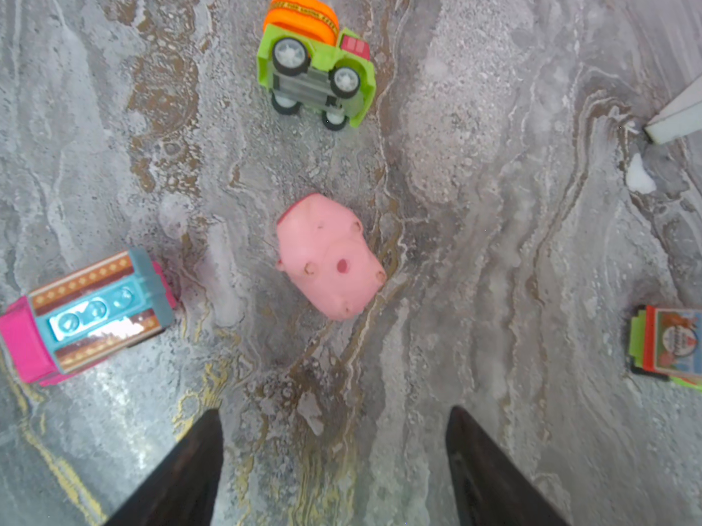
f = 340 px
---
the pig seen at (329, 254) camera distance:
11.6 cm.
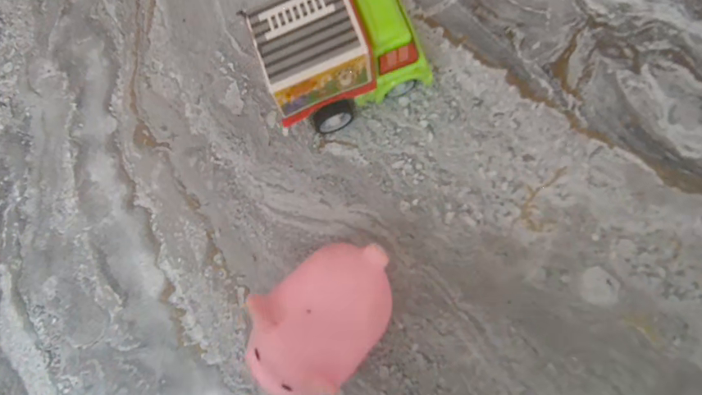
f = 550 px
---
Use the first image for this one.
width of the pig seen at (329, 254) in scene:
4.3 cm.
